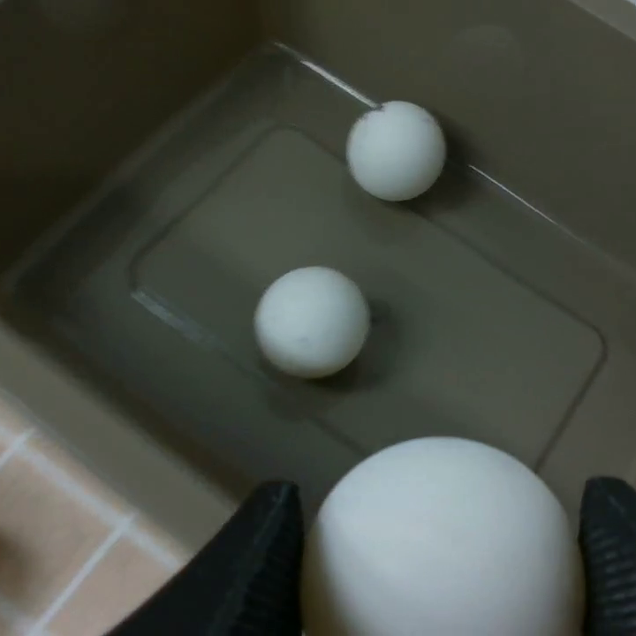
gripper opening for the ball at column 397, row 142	4.1 cm
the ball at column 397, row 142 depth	31.8 cm
